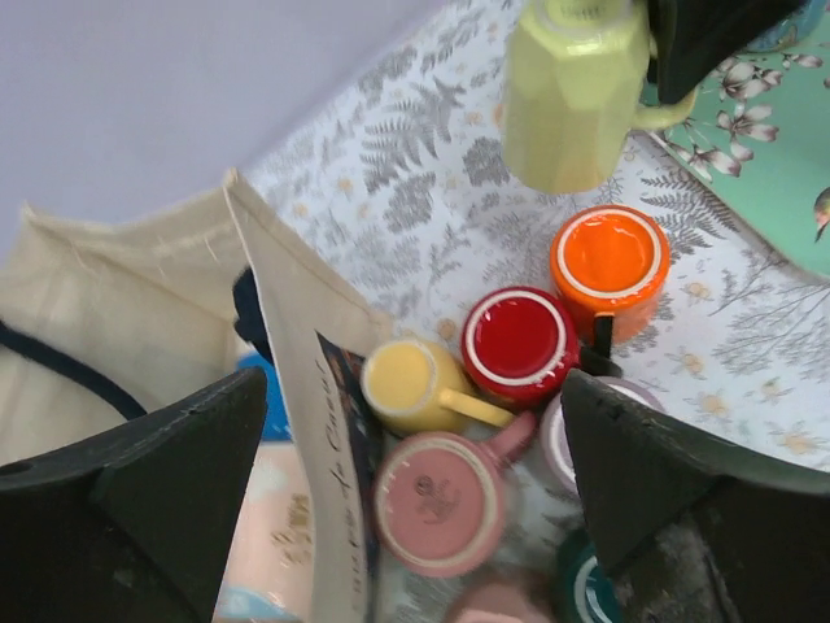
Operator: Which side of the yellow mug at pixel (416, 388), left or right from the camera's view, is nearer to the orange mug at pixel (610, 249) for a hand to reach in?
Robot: Right.
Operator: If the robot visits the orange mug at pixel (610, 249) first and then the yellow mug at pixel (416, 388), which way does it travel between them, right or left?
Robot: Left.
